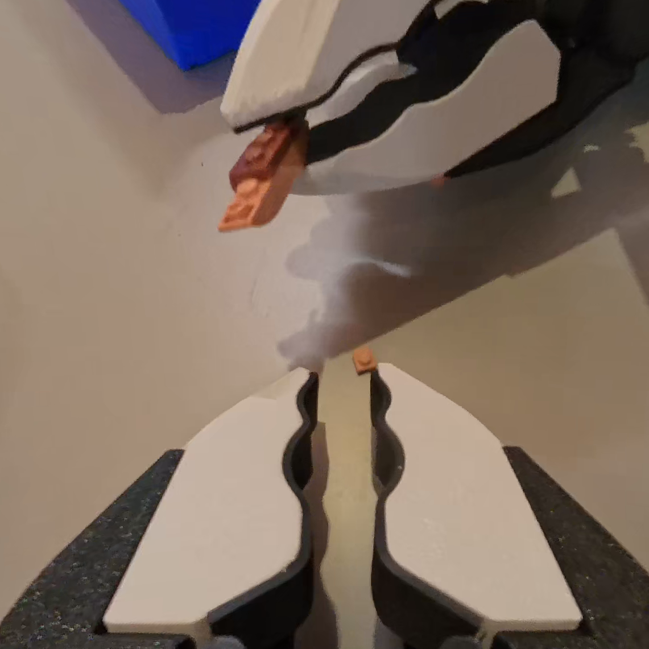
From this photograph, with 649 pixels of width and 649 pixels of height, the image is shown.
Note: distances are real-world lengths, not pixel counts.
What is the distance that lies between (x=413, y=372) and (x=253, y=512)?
107 mm

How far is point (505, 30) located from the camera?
0.130m

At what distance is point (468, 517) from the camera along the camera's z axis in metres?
0.072

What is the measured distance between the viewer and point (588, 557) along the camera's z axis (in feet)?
0.210

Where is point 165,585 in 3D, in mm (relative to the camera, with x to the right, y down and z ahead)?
(-24, 39, 63)

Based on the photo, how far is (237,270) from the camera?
202mm

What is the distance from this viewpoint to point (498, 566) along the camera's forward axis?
6.3 cm

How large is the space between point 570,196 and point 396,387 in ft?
0.507

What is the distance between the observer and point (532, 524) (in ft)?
0.232

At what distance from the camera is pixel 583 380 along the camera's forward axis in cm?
16.5

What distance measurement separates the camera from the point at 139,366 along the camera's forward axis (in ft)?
0.589

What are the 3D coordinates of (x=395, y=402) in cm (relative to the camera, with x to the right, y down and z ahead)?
(1.7, 2.0, 10.6)

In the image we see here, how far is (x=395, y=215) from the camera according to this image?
21.4 centimetres

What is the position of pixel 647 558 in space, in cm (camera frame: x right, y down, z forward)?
(10.4, 7.5, 13.0)
